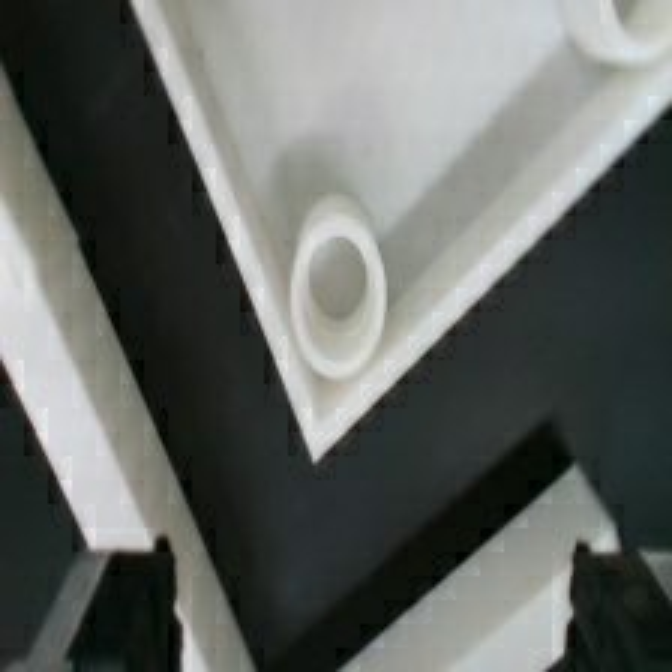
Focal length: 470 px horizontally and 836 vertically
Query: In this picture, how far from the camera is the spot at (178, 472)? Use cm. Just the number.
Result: 19.8
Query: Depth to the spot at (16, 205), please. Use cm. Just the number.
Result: 15.6
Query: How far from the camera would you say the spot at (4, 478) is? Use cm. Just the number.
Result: 19.6
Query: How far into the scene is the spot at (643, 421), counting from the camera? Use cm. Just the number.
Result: 20.5
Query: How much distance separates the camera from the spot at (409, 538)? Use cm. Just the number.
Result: 20.8
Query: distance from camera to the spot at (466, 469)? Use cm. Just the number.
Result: 20.3
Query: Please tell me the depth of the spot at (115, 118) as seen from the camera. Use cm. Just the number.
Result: 17.2
